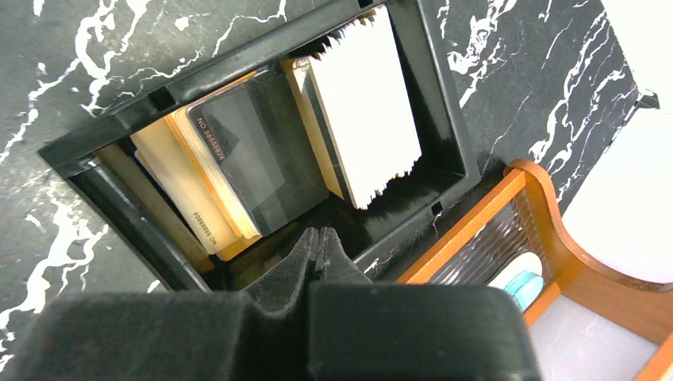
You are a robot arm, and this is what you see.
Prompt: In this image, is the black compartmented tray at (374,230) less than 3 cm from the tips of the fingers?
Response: no

